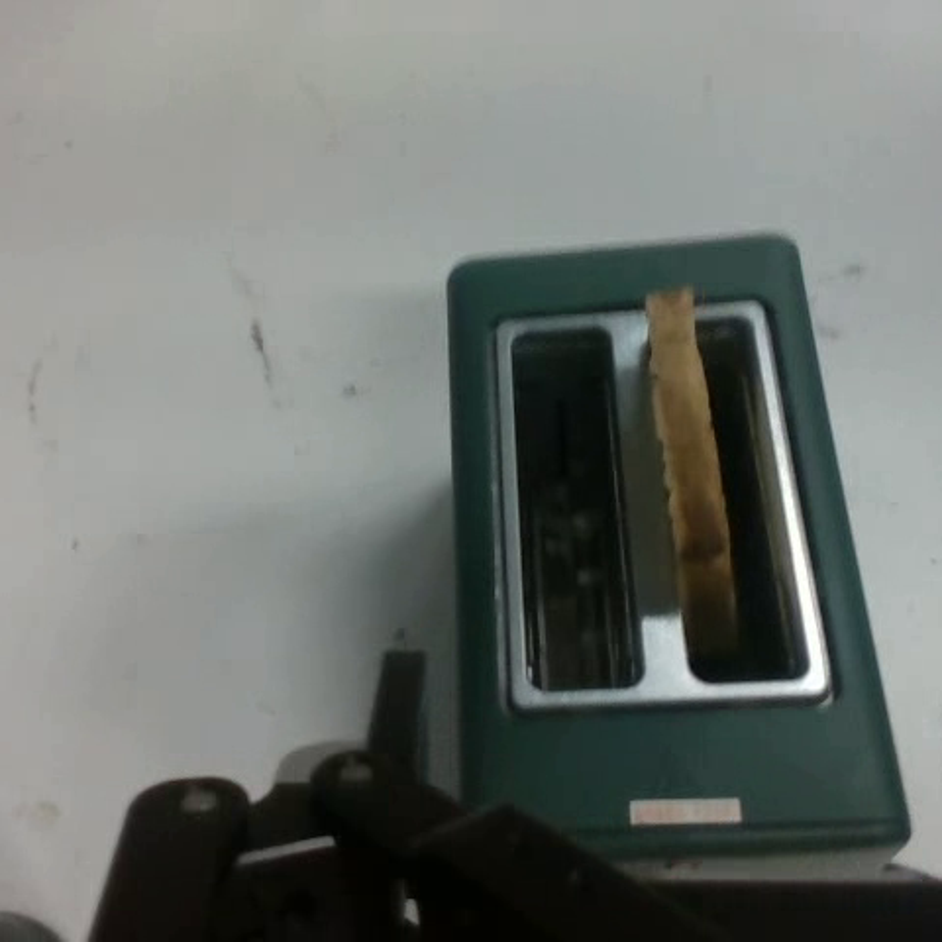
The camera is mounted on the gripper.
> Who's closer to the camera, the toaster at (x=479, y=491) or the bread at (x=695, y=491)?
Looks like the bread.
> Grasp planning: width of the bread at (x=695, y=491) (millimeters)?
It measures about 16 millimeters.
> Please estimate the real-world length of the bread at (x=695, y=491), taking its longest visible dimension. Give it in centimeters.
11.4 centimeters.
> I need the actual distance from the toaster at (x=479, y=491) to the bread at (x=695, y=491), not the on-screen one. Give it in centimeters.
Best guess: 8.6 centimeters.
